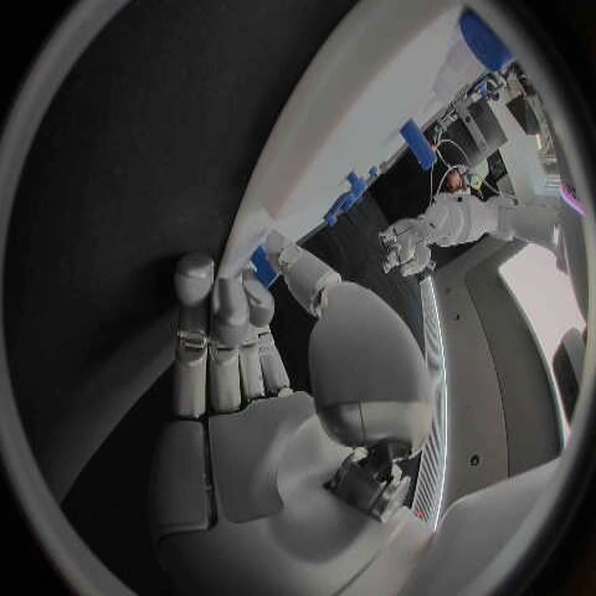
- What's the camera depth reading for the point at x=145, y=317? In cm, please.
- 7.4 cm
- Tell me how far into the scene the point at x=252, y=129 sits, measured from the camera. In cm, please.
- 4.6 cm
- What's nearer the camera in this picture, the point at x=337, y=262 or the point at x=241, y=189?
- the point at x=241, y=189
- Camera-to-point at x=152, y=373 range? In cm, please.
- 14.5 cm
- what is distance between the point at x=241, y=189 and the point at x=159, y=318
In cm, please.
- 8.5 cm
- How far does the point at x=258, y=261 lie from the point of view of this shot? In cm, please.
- 13.8 cm
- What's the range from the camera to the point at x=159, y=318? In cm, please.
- 8.9 cm
